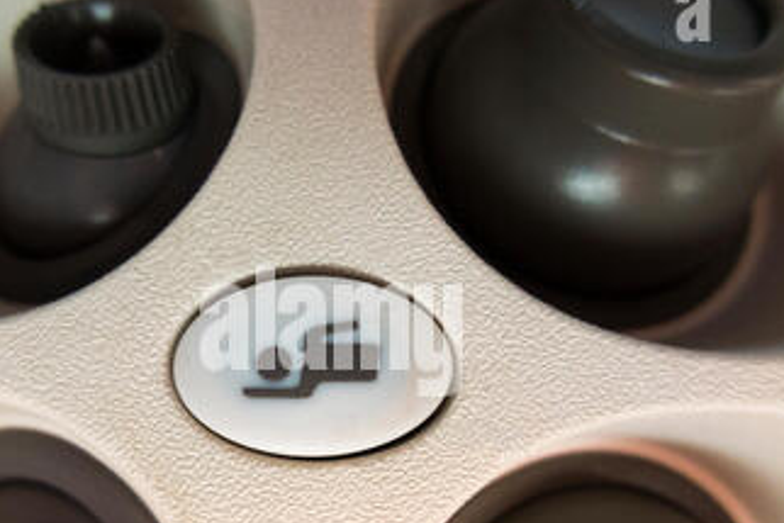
**Question:** What depth does the camera see the oval call button located at (x=315, y=366) at? In inches, please. No need to be exact. Leave out the unit.
**Answer:** 7

**Question:** In the actual world, the spot at pixel (x=502, y=492) is how far from the oval call button located at (x=315, y=366)? In inches, please. No need to be exact. Leave out the unit.
**Answer:** 1

**Question:** From where this photo was taken, how far away is the cabin crew icon located at (x=317, y=363)? In inches, please. No need to be exact. Leave out the unit.
**Answer:** 7

**Question:** Q: distance between the cabin crew icon located at (x=317, y=363) and the spot at pixel (x=590, y=13)? In inches, please. No need to be exact. Leave out the unit.
**Answer:** 2

**Question:** Depth of the spot at pixel (x=609, y=110) from the viewer? In inches, please. No need to be exact. Leave out the unit.
**Answer:** 7

**Question:** Camera distance of the spot at pixel (x=590, y=13)? In inches, please. No need to be exact. Leave out the unit.
**Answer:** 7

